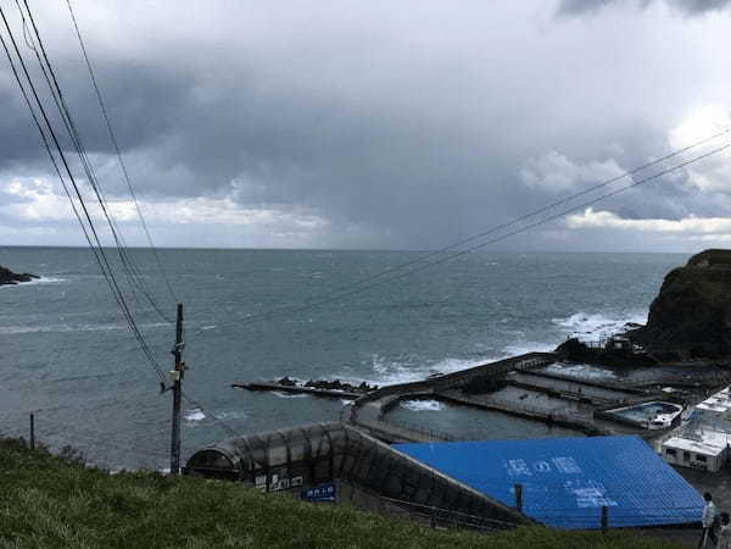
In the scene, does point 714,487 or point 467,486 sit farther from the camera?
point 714,487

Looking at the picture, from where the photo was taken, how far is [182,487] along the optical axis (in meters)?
13.9

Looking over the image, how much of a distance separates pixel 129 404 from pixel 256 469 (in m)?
39.7

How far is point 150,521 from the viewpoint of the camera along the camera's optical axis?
11.1 m

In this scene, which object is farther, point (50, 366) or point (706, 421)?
point (50, 366)

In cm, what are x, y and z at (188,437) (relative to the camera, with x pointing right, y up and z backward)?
(-1465, -1345, -4325)

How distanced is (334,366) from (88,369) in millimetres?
30595

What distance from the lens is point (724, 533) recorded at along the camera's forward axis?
17750 millimetres

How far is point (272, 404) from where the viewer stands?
5359 cm

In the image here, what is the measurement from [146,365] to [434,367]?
3757 cm

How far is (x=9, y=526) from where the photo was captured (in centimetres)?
984

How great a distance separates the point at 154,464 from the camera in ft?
124

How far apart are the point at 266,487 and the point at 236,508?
251 inches

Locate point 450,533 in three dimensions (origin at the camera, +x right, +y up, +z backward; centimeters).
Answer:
(220, -672, -1358)

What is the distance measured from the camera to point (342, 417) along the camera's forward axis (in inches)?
1748

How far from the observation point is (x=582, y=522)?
19.8 meters

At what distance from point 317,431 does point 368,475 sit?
256cm

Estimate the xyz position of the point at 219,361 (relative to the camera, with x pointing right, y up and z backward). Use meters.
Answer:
(-19.95, -11.94, -71.69)

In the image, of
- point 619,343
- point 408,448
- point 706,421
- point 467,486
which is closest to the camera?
point 467,486

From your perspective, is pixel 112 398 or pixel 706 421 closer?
pixel 706 421

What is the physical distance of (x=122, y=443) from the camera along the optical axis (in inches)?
1663

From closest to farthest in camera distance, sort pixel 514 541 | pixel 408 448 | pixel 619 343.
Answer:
pixel 514 541 < pixel 408 448 < pixel 619 343

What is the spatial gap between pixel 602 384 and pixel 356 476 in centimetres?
4650
